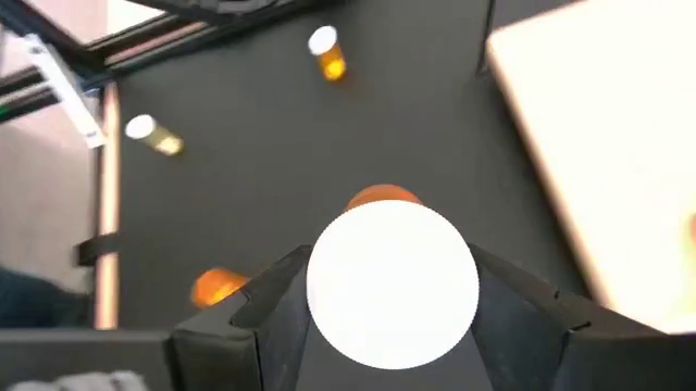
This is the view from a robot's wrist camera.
What depth does the camera see pixel (91, 78) at? Answer: Maybe 20.7 in.
Does the camera see pixel (497, 115) at a greater distance than pixel (200, 89)? Answer yes or no. Answer: No.
Please report the distance between the lens and pixel (160, 82). Answer: 20.3 in.
the camera and pixel (33, 114) more than 39 in apart? Answer yes or no. Answer: No.
